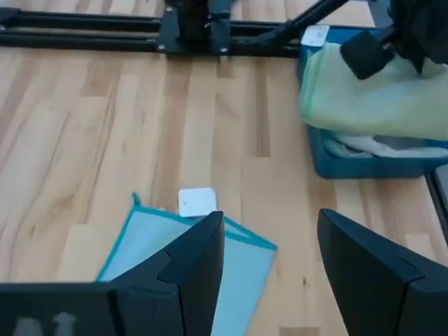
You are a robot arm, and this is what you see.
**Question:** To move the teal-edged cloth located at (152, 228) to the centre of the picture, should it be slid left or right?
**Answer:** right

**Question:** Is a small leftward camera yaw a good way to centre the teal-edged cloth located at (152, 228)?
**Answer:** yes

